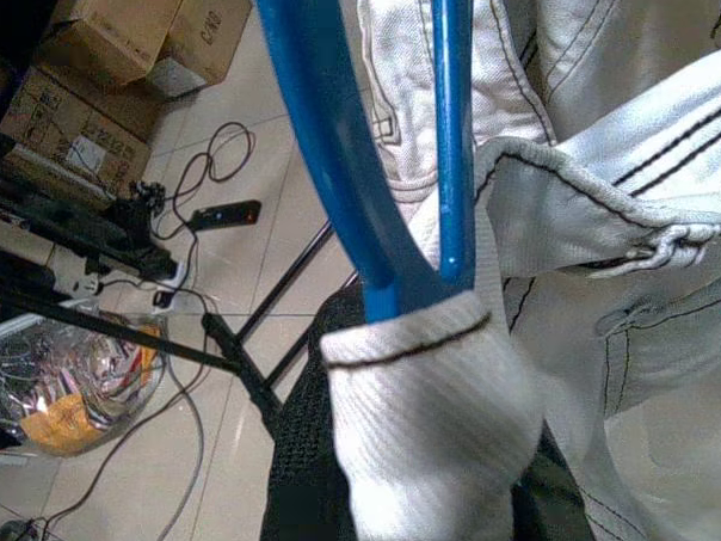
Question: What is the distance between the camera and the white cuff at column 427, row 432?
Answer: 60 mm

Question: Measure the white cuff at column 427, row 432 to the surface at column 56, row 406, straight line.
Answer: 1260 mm

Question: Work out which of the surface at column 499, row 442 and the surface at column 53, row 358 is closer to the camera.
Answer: The surface at column 499, row 442

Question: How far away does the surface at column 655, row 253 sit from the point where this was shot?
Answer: 84 mm

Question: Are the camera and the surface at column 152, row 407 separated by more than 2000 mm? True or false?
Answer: False

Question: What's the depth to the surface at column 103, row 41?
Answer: 1236 mm

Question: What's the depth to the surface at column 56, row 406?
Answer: 1078 mm

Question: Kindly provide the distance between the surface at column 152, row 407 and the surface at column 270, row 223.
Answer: 502 mm

